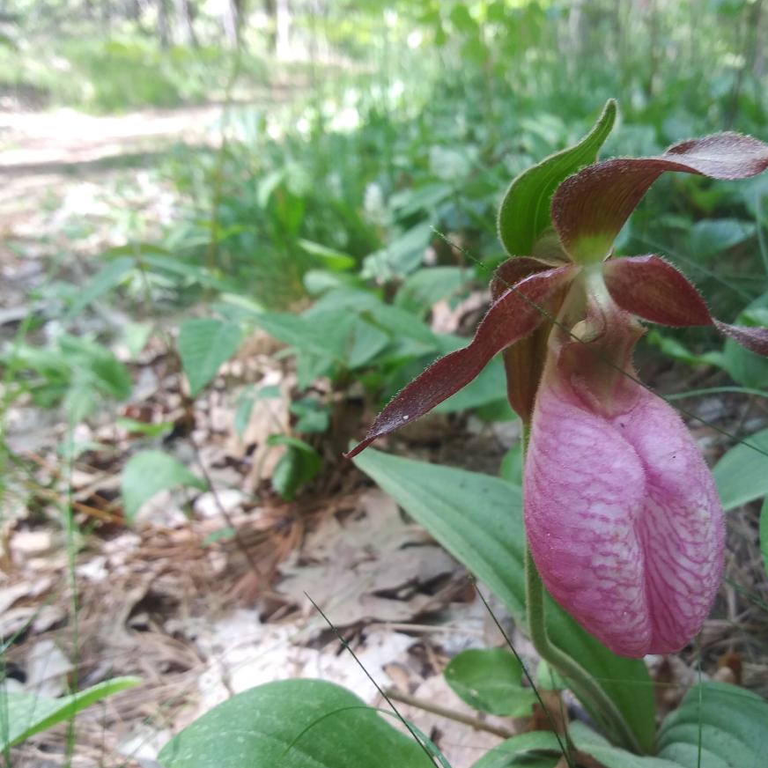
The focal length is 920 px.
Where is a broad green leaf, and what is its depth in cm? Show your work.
Position in the image: (499, 565)
Endpoints: (371, 448), (653, 739)
Apparent span = √((653 − 371)² + (739 − 448)²) = 405 px
True span ≈ 10.5 cm
Depth = focal length × true span ÷ apparent span = 920 × 10.5 ÷ 405 = 23.9 cm
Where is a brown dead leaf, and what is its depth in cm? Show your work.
Position in the image: (365, 565)
Endpoints: (280, 575), (451, 559)
Apparent span = √((451 − 280)² + (575 − 559)²) = 172 px
True span ≈ 6.7 cm
Depth = focal length × true span ÷ apparent span = 920 × 6.7 ÷ 172 = 35.8 cm
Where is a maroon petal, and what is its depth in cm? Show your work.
Position in the image: (632, 177)
Endpoints: (554, 225), (759, 141)
Apparent span = √((759 − 554)² + (225 − 141)²) = 222 px
True span ≈ 4.2 cm
Depth = focal length × true span ÷ apparent span = 920 × 4.2 ÷ 222 = 17.4 cm
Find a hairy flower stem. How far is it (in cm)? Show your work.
Position in the image: (566, 660)
Endpoints: (523, 426), (627, 749)
Apparent span = √((627 − 523)² + (749 − 426)²) = 339 px
True span ≈ 8.1 cm
Depth = focal length × true span ÷ apparent span = 920 × 8.1 ÷ 339 = 22.0 cm
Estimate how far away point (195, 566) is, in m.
0.39
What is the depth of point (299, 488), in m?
0.41
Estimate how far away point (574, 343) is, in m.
0.19
